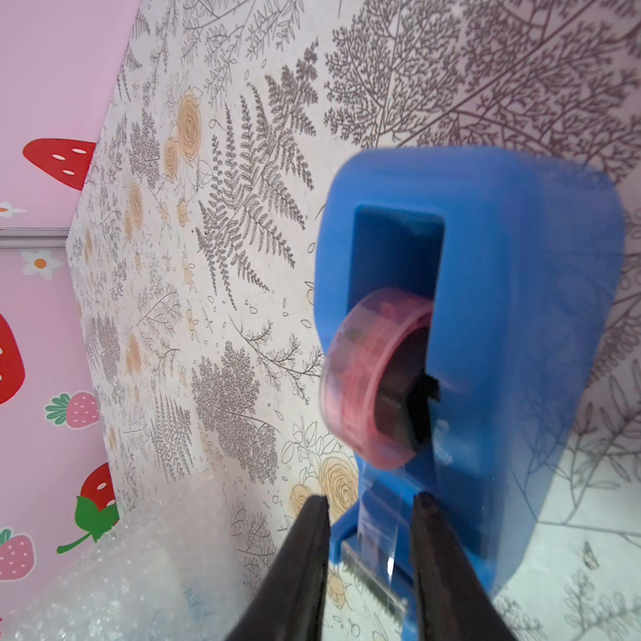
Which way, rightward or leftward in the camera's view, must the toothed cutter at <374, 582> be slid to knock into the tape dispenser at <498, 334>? rightward
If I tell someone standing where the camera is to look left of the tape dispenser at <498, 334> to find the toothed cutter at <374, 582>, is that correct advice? yes
